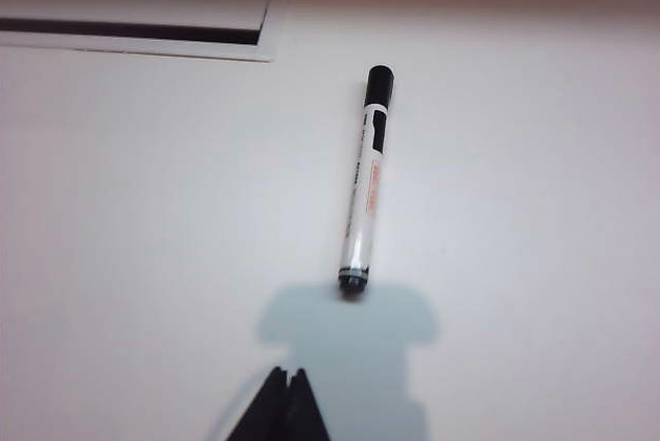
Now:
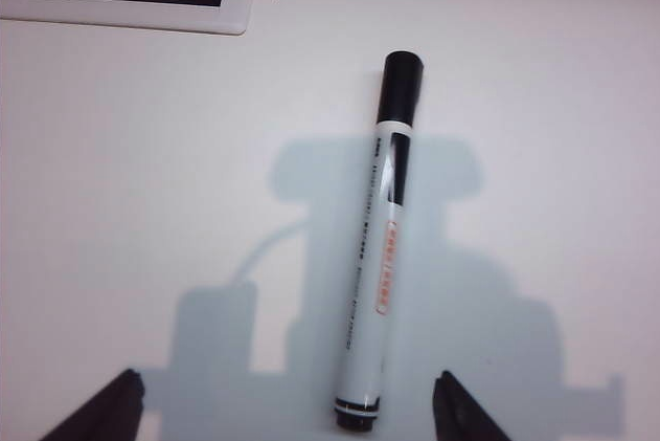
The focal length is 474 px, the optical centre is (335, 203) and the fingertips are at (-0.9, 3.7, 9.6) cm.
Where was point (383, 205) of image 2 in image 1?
[369, 151]
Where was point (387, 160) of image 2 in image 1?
[372, 126]
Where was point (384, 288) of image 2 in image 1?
[371, 200]
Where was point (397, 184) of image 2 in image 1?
[379, 140]
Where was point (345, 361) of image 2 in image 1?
[345, 245]
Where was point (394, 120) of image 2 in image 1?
[376, 103]
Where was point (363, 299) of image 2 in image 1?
[357, 205]
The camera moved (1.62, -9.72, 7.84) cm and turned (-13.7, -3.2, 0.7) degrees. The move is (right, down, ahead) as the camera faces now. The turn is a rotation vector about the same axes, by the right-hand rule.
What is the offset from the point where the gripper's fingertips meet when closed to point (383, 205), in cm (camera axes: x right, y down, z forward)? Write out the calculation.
Same point in image 1: (369, 151)
Lens distortion: small
Without the rotation = (369, 151) rotated by (13.7, 3.2, -0.7) degrees = (397, 30)
Shift in y = 30 - 205 = -175 px
Pixels from centre = 30 - 203 = -173 px
Depth = (focal length × move down - pixels from centre × move ahead) / shift = (474 × (-9.72) - (-173) × 7.84) / (-175) = (-4607.28 - (-1356.32)) / (-175) = -3250.96 / (-175) = 18.6 cm
Right of the camera = (x - centre x) × depth / focal length = (383 - 335) × 18.6 / 474 = 1.9 cm
Down from the camera = (y - centre y) × depth / focal length = (205 - 203) × 18.6 / 474 = 0.1 cm
Offset = (right, down, depth) - fingertips = (1.9, 0.1, 18.6) - (-0.9, 3.7, 9.6) = (2.8, -3.6, 9.0) cm
If I closed now, would that point be between the fingertips? no
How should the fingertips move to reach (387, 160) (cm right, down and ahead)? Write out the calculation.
Same point in image 1: (372, 126)
Lens distortion: small
Without the rotation = (372, 126) rotated by (13.7, 3.2, -0.7) degrees = (401, 1)
Shift in y = 1 - 160 = -159 px
Pixels from centre = 1 - 203 = -202 px
Depth = (focal length × move down - pixels from centre × move ahead) / shift = (474 × (-9.72) - (-202) × 7.84) / (-159) = (-4607.28 - (-1583.68)) / (-159) = -3023.6 / (-159) = 19.0 cm
Right of the camera = (x - centre x) × depth / focal length = (387 - 335) × 19.0 / 474 = 2.1 cm
Down from the camera = (y - centre y) × depth / focal length = (160 - 203) × 19.0 / 474 = -1.7 cm
Offset = (right, down, depth) - fingertips = (2.1, -1.7, 19.0) - (-0.9, 3.7, 9.6) = (3.0, -5.4, 9.4) cm
If I closed now, would that point be between the fingertips? no
